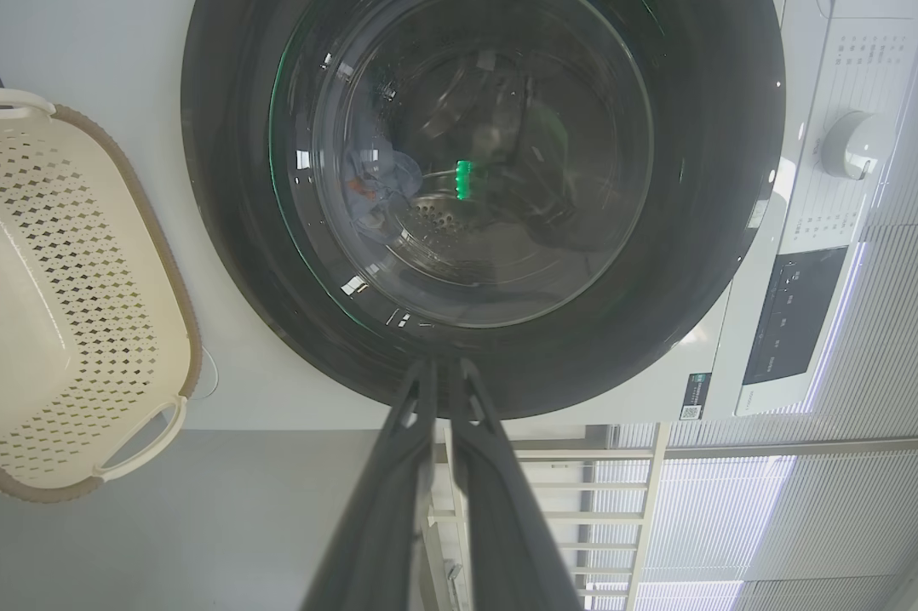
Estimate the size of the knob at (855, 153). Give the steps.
Physical span ≈ 5.9 cm
Edges: (851, 179), (862, 112)
Span in the image = sqrt((862 - 851)^2 + (179 - 112)^2) = 68 px
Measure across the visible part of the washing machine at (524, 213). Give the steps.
Physical span ≈ 65.0 cm
Edges: (200, 213), (864, 213)
Span in the image = 864 - 200 = 664 px
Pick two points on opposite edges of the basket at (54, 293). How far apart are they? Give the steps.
Physical span ≈ 31.3 cm
Edges: (54, 105), (54, 500)
Span in the image = 500 - 105 = 395 px
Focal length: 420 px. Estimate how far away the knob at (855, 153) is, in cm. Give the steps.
Distance = focal length * physical span / span in the image = 420 * 5.9 / 68 = 36.4 cm
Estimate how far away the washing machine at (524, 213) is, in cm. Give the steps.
Distance = focal length * physical span / span in the image = 420 * 65.0 / 664 = 41.1 cm
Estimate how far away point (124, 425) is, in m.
0.403
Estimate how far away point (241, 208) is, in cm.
38.4
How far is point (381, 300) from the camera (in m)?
0.445
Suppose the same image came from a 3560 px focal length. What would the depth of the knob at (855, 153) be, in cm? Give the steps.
Distance = focal length * physical span / span in the image = 3560 * 5.9 / 68 = 308.9 cm
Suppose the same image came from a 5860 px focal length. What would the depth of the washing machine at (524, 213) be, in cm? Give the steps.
Distance = focal length * physical span / span in the image = 5860 * 65.0 / 664 = 573.6 cm
